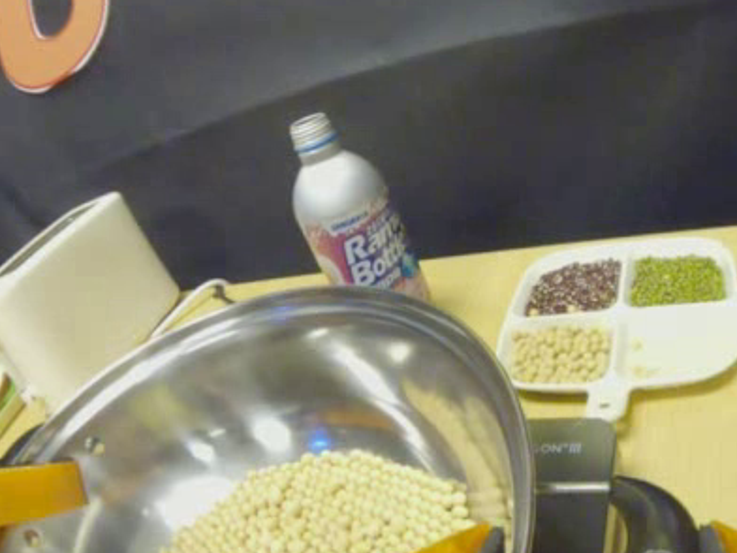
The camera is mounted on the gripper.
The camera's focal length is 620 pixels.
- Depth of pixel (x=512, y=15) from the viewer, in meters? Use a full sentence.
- The camera sees pixel (x=512, y=15) at a depth of 0.520m.
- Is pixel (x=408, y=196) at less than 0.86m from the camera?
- yes
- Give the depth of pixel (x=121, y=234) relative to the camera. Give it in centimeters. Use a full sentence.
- Seen from the camera, pixel (x=121, y=234) lies at a depth of 67.1cm.
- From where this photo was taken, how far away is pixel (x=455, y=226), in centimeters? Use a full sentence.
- Measured from the camera, pixel (x=455, y=226) is 68.0cm away.
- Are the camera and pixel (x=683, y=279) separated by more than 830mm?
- no
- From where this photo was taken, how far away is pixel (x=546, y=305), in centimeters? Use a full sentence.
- From where the picture was taken, pixel (x=546, y=305) is about 41.6cm away.
